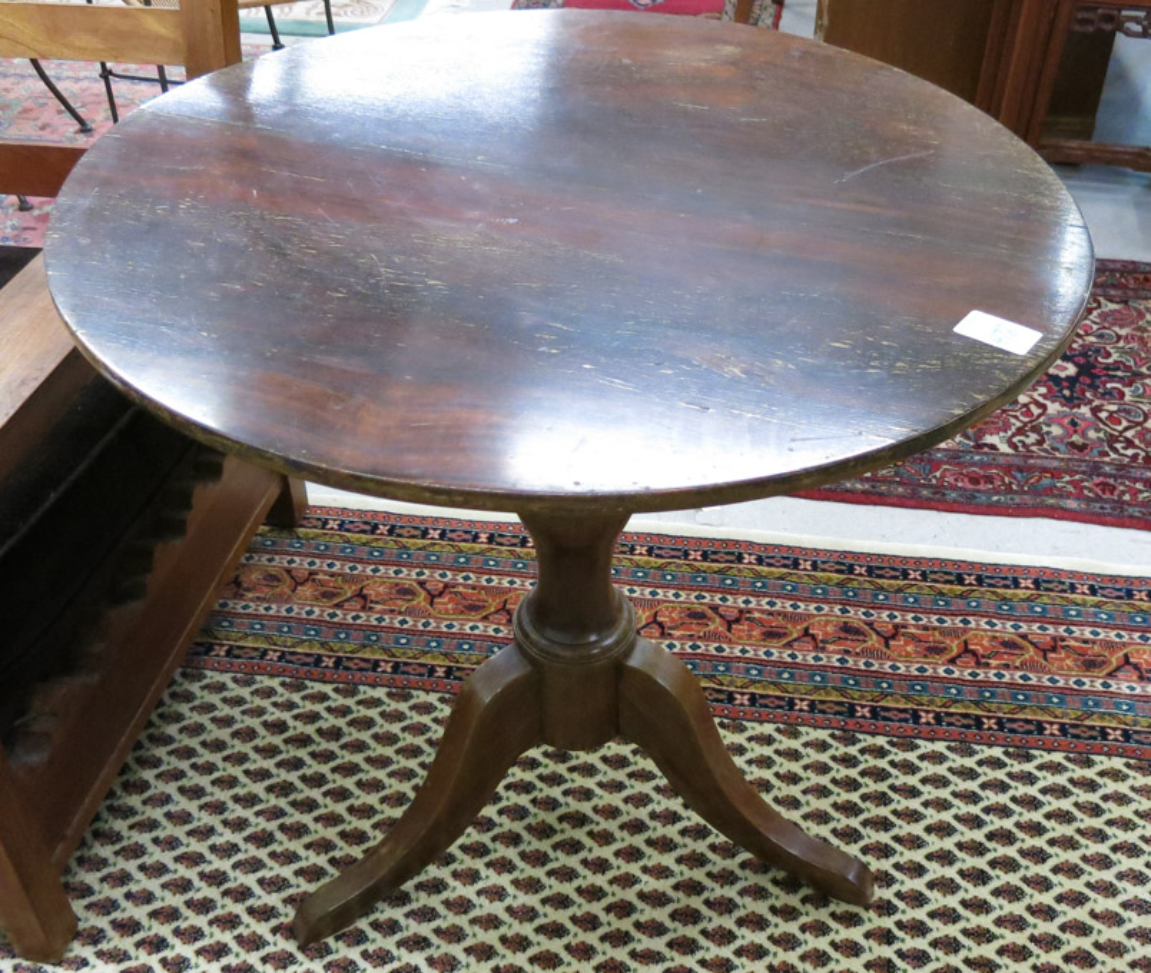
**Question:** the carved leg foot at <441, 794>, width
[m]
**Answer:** Somewhere near 0.06 meters.

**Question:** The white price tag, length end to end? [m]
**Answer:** It's about 0.06 meters long.

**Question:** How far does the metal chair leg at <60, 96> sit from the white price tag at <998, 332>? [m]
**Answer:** Approximately 1.83 meters.

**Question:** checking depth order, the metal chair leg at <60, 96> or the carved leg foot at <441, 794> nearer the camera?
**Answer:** The nearer one is the carved leg foot.

